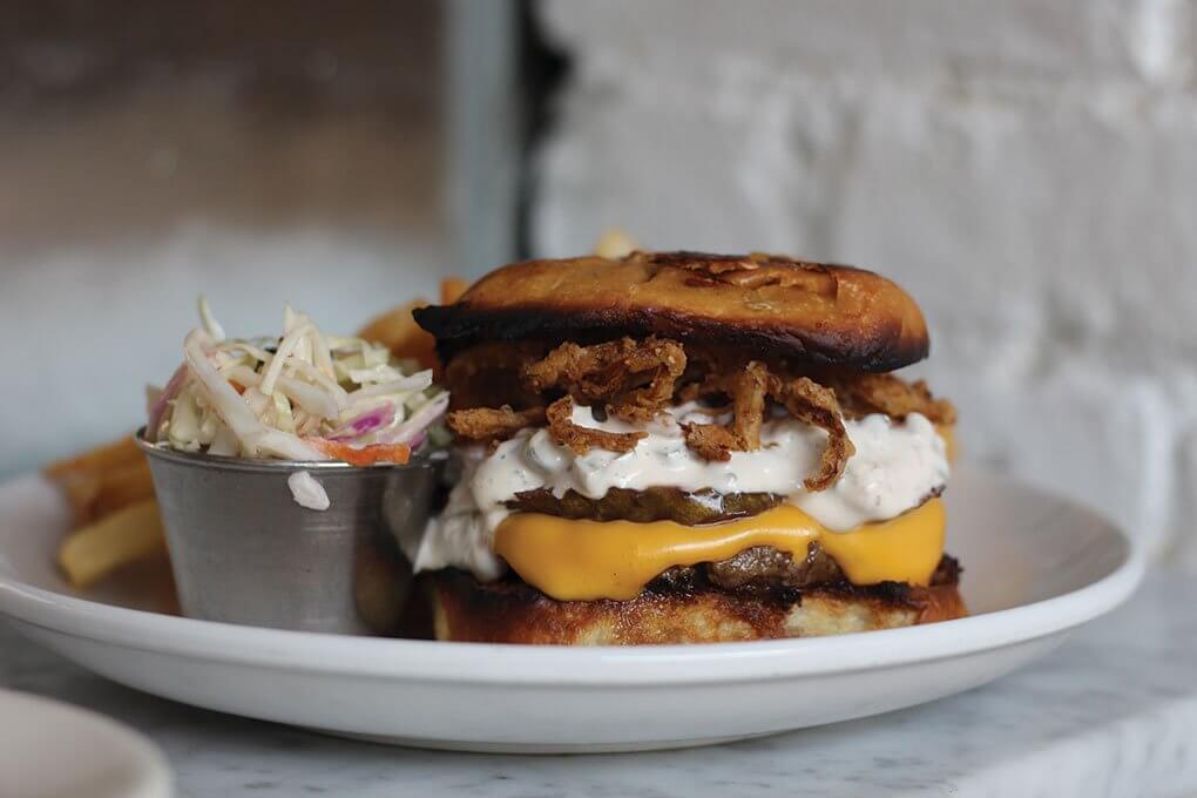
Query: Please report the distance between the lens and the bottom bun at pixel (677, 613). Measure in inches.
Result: 17.3
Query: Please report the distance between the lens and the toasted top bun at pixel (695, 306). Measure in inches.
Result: 17.2
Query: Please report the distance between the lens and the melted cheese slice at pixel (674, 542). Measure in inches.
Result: 17.2
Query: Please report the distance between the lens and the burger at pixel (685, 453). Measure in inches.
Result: 17.5
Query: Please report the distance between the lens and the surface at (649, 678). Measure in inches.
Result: 15.4
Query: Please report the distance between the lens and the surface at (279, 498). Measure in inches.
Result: 17.8
